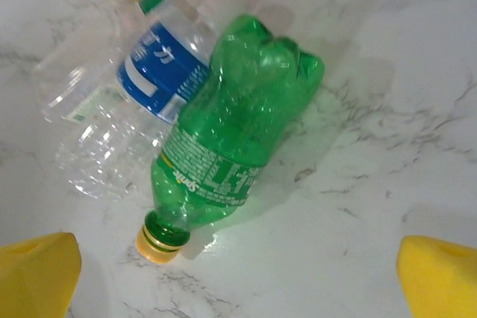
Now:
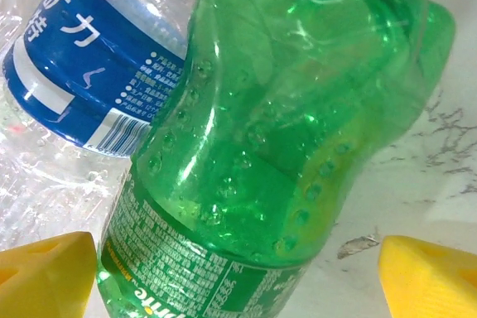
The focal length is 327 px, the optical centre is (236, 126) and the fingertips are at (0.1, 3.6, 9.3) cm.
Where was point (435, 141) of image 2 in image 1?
[344, 115]
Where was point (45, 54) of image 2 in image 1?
[145, 66]
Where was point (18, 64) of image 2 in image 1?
[130, 71]
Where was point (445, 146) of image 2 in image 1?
[348, 117]
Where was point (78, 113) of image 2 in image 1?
[159, 96]
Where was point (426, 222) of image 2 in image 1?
[339, 157]
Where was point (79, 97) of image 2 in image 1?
[160, 88]
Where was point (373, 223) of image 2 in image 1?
[313, 160]
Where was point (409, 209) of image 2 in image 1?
[331, 151]
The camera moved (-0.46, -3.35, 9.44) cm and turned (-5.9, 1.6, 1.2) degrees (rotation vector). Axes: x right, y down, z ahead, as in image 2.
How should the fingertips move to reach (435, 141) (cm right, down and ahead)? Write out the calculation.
Same point in image 1: (344, 115)
Lens distortion: small
Without the rotation = (344, 115) rotated by (5.9, -1.6, -1.2) degrees = (334, 79)
Disparity in x = 334 - 435 = -101 px
Pixels from centre = 334 - 236 = 98 px
Depth = (focal length * move right - pixels from centre * move ahead) / disparity = (327 * (-0.46) - 98 * 9.44) / (-101) = (-150.42 - 925.12) / (-101) = -1075.54 / (-101) = 10.6 cm
Right of the camera = (x - centre x) * depth / focal length = (435 - 236) * 10.6 / 327 = 6.5 cm
Down from the camera = (y - centre y) * depth / focal length = (141 - 126) * 10.6 / 327 = 0.5 cm
From the fingertips = (right, down, depth) - fingertips = (6.5, 0.5, 10.6) - (0.1, 3.6, 9.3) = (6.4, -3.1, 1.3) cm
Is that point where the fingertips would close? no
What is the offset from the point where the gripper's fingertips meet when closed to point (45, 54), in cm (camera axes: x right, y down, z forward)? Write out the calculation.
Same point in image 1: (145, 66)
Lens distortion: small
Without the rotation = (145, 66) rotated by (5.9, -1.6, -1.2) degrees = (131, 32)
Disparity in x = 131 - 45 = 86 px
Pixels from centre = 131 - 236 = -105 px
Depth = (focal length * move right - pixels from centre * move ahead) / disparity = (327 * (-0.46) - (-105) * 9.44) / 86 = (-150.42 - (-991.2)) / 86 = 840.78 / 86 = 9.8 cm
Right of the camera = (x - centre x) * depth / focal length = (45 - 236) * 9.8 / 327 = -5.7 cm
Down from the camera = (y - centre y) * depth / focal length = (54 - 126) * 9.8 / 327 = -2.2 cm
From the fingertips = (right, down, depth) - fingertips = (-5.7, -2.2, 9.8) - (0.1, 3.6, 9.3) = (-5.8, -5.8, 0.5) cm
Is that point where the fingertips would close? no
